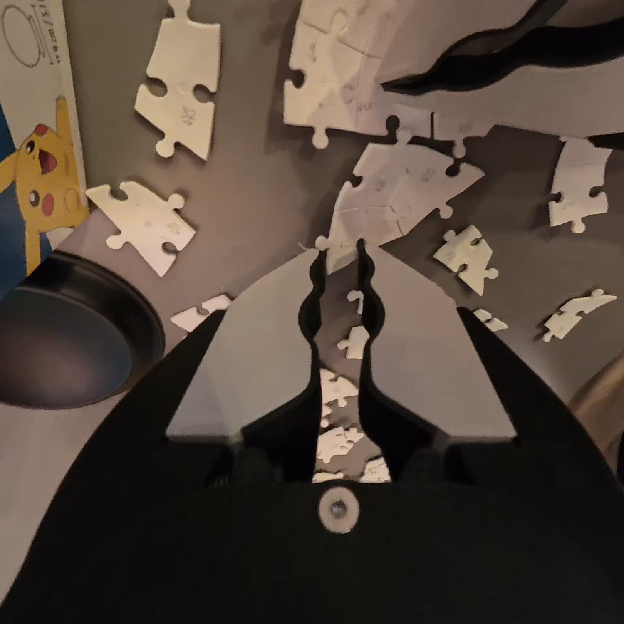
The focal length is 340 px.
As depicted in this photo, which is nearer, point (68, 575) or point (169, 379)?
point (68, 575)

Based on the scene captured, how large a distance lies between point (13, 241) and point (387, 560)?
0.355 feet

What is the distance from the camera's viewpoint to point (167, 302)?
0.162 meters

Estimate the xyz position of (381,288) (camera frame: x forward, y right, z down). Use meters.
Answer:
(0.099, 0.021, -0.008)

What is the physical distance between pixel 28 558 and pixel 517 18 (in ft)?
0.427

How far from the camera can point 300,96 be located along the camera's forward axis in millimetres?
109

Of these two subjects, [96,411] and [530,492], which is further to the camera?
[96,411]

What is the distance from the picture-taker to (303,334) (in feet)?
0.284

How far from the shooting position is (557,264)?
173 millimetres

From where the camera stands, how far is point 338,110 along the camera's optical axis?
0.114 m

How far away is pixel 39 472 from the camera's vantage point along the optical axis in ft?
0.755

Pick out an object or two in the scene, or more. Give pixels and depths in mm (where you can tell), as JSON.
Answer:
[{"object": "black stand ring", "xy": [50, 345]}, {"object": "colourful puzzle box", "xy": [7, 137], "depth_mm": 81}]

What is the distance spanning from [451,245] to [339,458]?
0.191 meters

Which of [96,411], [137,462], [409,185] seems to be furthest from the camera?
[96,411]

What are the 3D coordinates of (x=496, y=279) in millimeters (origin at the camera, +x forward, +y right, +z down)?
(176, 103, -19)

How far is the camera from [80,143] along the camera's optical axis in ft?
0.372

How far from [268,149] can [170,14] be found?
46mm

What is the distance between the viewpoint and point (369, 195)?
13.4 cm
